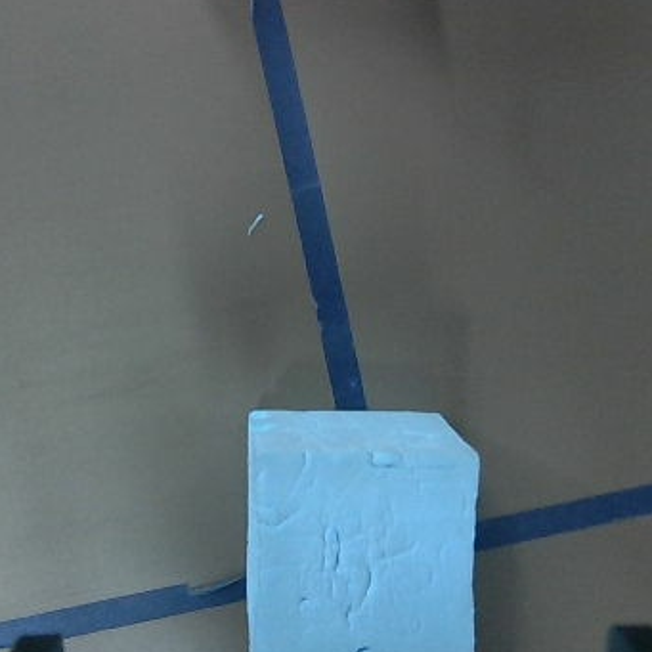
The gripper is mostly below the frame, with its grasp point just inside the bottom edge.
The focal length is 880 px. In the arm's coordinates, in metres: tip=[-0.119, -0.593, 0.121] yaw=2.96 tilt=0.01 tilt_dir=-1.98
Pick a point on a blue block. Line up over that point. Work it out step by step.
Blue block: pixel (360, 498)
Going straight down, the gripper lands at: (310, 529)
Offset right in the picture ≈ 0.013 m
Offset up in the picture ≈ 0.008 m
Picture right, in the arm's axes = (cos(yaw), sin(yaw)) = (cos(2.96), sin(2.96)) = (-0.984, 0.181)
Picture up, in the arm's axes = (-sin(yaw), cos(yaw)) = (-0.181, -0.984)
Move = offset right · picture right + offset up · picture up = 0.013 · (-0.984, 0.181) + 0.008 · (-0.181, -0.984) = (-0.014, -0.006) m
Goal = tip + move = (-0.119, -0.593) + (-0.014, -0.006) = (-0.133, -0.599) m
Distance to move = √((-0.014)² + (-0.006)²) = 0.015 m
Already lined up (within 0.02 m)? 0.015 < 0.02, so yes
